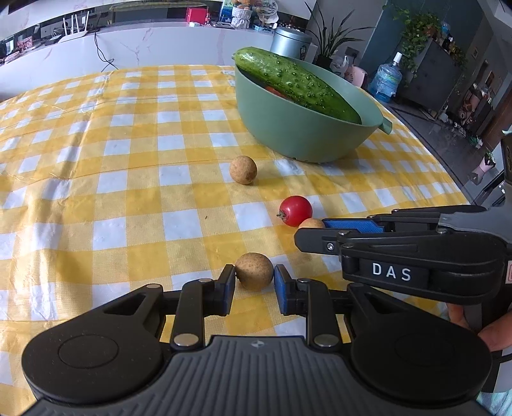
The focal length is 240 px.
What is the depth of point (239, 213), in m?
0.213
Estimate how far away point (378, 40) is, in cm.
177.4
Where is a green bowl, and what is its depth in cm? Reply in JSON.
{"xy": [304, 135], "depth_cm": 22.5}
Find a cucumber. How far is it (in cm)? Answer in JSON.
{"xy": [278, 71], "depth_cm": 21.0}
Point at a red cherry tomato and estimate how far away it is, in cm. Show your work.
Location: (296, 208)
Endpoints: (281, 219), (308, 201)
Apparent size = sqrt((308 - 281)^2 + (219 - 201)^2) = 32 px
True size ≈ 2.9 cm
Depth = focal length * true size / apparent size = 240 * 2.9 / 32 = 21.8 cm
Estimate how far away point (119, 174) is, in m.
0.205
